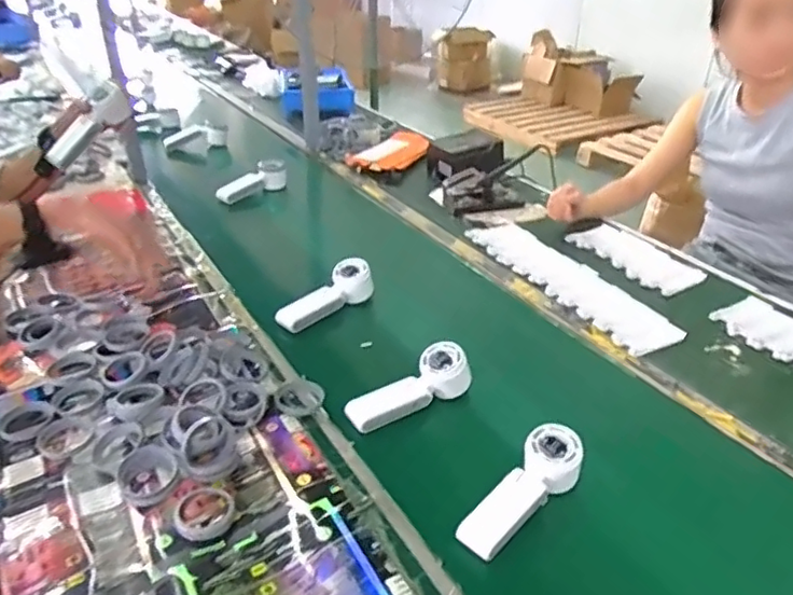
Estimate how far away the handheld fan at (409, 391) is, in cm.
78.8
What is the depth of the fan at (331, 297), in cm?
100.5
